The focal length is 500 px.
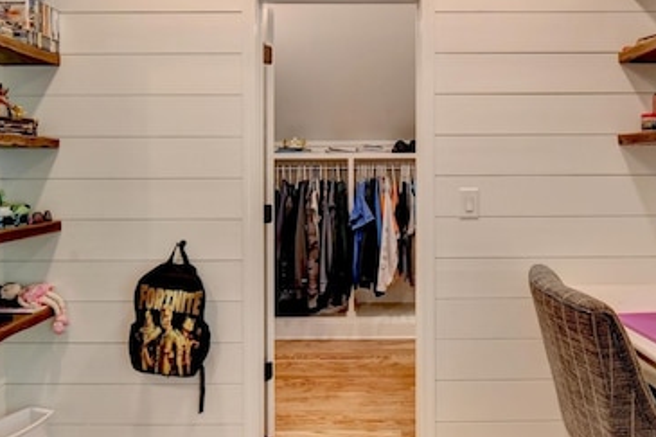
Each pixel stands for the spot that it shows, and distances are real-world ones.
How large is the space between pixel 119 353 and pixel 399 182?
7.64 feet

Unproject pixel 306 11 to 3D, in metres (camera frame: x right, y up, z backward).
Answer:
(-0.16, 1.51, -3.55)

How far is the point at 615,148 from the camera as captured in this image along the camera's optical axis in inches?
84.4

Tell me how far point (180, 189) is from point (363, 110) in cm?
225

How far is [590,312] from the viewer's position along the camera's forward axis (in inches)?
53.5

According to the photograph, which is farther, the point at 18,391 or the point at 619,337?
the point at 18,391

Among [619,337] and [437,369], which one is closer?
[619,337]

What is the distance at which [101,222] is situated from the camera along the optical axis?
2157 mm

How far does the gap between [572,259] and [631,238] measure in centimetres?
27

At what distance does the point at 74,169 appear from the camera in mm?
2130

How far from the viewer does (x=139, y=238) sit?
7.11 ft

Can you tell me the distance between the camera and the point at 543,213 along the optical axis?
7.14 feet

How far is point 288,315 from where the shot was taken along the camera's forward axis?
3873 mm

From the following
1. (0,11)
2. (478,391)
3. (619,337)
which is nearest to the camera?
(619,337)

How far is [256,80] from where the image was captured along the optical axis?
2096mm

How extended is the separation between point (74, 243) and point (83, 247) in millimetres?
42

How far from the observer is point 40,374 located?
7.29 feet

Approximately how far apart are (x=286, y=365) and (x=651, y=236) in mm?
2182

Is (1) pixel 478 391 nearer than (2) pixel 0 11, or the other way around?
(2) pixel 0 11

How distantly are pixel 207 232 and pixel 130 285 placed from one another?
0.40 m

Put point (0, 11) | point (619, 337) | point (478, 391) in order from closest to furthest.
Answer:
1. point (619, 337)
2. point (0, 11)
3. point (478, 391)

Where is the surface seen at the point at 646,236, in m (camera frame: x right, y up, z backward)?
(1.35, -0.07, -2.19)

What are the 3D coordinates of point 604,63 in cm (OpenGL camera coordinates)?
(117, 66, -210)
